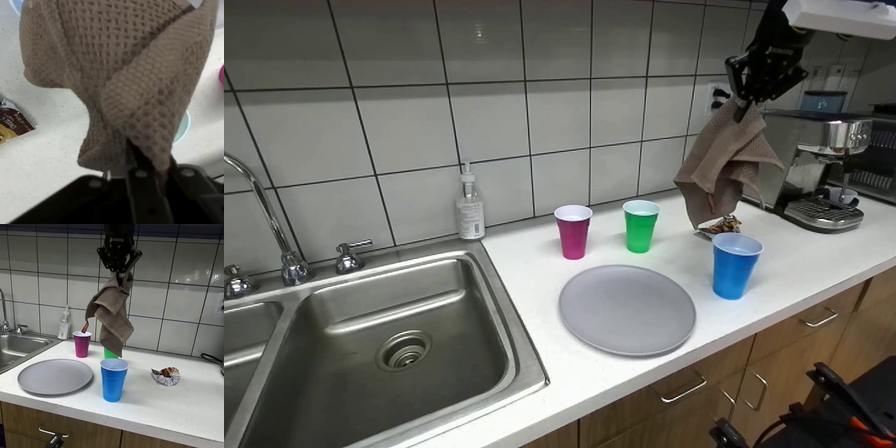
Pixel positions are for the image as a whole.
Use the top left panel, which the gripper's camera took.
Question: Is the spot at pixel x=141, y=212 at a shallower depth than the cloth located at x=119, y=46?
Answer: yes

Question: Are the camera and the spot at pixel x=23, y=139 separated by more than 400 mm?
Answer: yes

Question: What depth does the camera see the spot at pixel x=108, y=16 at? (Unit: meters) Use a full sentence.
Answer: From where the picture was taken, the spot at pixel x=108, y=16 is about 0.154 m away.

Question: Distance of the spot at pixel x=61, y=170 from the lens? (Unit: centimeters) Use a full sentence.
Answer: The spot at pixel x=61, y=170 sits 64.8 cm from the camera.

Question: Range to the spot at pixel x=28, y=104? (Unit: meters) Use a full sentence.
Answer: The distance between the lens and the spot at pixel x=28, y=104 is 0.546 m.

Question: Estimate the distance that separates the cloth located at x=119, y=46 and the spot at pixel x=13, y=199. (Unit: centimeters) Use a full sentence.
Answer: The Euclidean distance from the cloth located at x=119, y=46 to the spot at pixel x=13, y=199 measures 59.2 cm.

